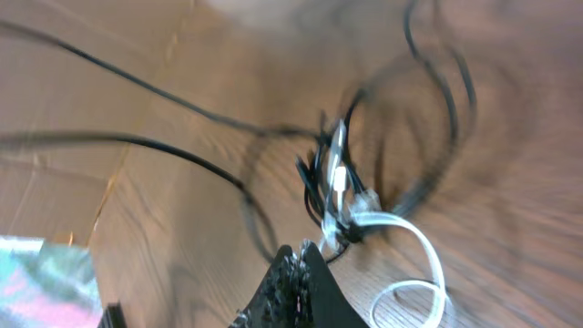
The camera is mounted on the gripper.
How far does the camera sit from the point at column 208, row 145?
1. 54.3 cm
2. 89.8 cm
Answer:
1
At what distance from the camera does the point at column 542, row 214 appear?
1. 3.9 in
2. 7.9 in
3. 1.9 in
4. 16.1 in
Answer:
2
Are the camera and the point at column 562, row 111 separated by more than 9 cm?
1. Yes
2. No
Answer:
1
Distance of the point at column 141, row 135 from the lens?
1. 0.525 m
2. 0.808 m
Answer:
2
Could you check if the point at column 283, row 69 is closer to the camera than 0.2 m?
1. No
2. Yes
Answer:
1
